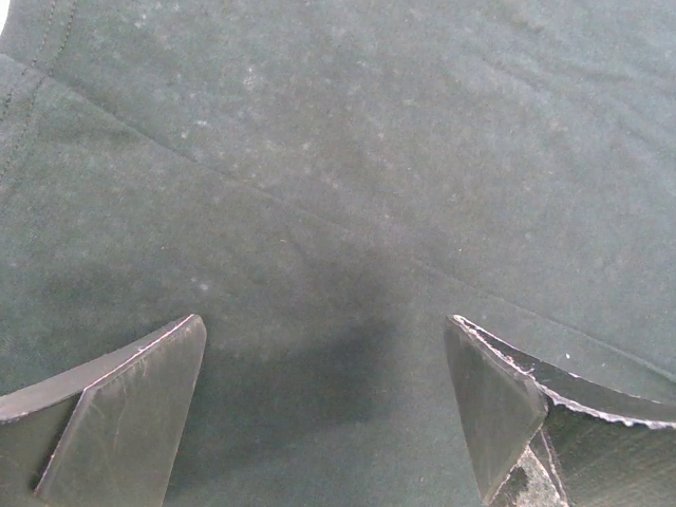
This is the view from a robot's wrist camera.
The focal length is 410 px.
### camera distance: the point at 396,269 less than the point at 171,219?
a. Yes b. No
b. No

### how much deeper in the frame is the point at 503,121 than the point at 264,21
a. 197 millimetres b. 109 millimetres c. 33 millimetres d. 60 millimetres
c. 33 millimetres

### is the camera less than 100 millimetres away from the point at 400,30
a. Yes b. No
b. No

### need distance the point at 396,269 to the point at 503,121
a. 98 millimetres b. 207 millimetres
a. 98 millimetres

